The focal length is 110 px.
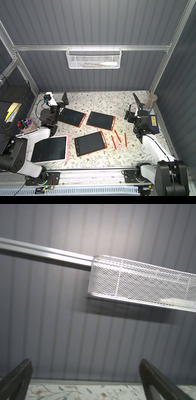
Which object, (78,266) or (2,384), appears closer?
(2,384)

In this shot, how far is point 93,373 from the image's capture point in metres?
0.491

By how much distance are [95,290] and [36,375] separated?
0.417 m

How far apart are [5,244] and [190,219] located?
680 millimetres

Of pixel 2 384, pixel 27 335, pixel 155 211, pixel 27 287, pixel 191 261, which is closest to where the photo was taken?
pixel 2 384

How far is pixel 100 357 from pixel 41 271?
1.335 feet

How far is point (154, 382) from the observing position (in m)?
0.080

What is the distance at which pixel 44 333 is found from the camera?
407 mm

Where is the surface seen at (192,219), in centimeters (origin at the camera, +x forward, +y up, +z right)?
(46.9, 29.9, 35.8)

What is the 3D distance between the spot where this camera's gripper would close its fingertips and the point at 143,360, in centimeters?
4.9

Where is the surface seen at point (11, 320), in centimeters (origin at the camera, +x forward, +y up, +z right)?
(36.8, -6.2, -31.7)

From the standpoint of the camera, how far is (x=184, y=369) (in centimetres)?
60.3

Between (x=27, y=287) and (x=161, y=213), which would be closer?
(x=27, y=287)

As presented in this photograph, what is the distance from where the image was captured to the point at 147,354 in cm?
53.8

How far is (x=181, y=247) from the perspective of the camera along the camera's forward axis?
48.0 cm

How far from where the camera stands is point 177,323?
1.796ft

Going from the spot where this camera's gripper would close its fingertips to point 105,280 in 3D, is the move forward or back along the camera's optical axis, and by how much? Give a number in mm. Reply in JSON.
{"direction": "forward", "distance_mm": 216}

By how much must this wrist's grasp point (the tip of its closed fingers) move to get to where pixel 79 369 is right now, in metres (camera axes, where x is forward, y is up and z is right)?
(0.376, -0.224, -0.071)

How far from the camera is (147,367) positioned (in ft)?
0.290

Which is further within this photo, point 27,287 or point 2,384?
point 27,287

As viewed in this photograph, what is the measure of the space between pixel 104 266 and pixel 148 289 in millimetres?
154

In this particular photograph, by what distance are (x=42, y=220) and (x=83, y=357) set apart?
19.83 inches

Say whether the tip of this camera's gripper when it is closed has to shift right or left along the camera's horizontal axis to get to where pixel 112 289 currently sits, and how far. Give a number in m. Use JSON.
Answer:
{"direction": "right", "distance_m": 0.050}

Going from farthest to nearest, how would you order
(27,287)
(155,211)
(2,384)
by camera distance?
(155,211) > (27,287) > (2,384)

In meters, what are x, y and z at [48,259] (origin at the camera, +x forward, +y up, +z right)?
(0.370, 0.139, -0.176)

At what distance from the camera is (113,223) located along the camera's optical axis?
401 millimetres

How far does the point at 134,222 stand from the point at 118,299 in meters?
0.292
